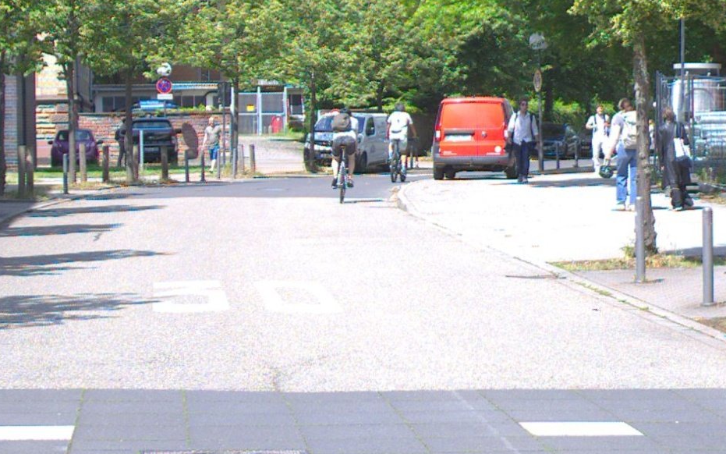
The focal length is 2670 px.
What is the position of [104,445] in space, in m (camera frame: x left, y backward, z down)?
(1.26, -13.02, 1.05)

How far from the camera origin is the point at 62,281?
25.7 meters

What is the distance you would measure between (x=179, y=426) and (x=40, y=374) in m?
2.67

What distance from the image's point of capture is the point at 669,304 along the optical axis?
22.5m

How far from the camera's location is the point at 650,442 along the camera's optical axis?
13032mm

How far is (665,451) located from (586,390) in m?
2.86

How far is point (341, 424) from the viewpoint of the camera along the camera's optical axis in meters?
13.8

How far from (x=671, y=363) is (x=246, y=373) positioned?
2.85 m

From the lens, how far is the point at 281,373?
53.6ft

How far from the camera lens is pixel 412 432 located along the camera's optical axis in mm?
13484

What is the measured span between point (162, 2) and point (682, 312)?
124 ft

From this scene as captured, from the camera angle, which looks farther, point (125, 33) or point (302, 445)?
point (125, 33)

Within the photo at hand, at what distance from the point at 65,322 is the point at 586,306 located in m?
4.76

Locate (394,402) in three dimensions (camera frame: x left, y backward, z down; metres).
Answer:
(-0.17, -14.92, 0.97)

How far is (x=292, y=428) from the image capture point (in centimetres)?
1360

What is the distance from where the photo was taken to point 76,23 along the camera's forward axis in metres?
51.2

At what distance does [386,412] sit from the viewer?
47.6ft

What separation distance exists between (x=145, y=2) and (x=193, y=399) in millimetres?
43720

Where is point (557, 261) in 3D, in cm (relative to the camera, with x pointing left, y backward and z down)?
(-210, -2870, 37)
